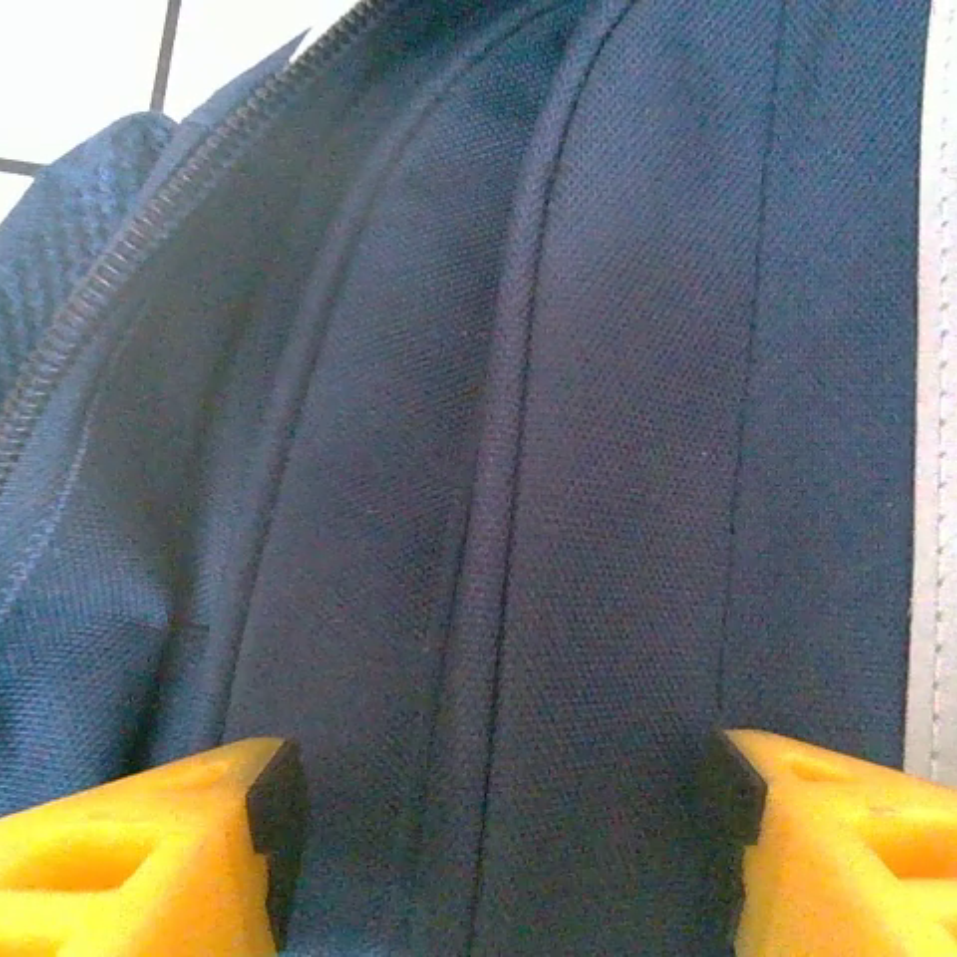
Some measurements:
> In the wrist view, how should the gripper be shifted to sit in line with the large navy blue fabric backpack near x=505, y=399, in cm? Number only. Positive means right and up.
[0.0, 3.8]
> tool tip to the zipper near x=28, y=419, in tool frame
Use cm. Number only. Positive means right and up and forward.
[-6.3, 3.4, 2.9]
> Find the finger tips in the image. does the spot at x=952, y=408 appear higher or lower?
higher
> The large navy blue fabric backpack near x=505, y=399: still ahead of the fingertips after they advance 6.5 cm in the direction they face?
no
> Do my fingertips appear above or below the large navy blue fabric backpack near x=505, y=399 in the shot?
below
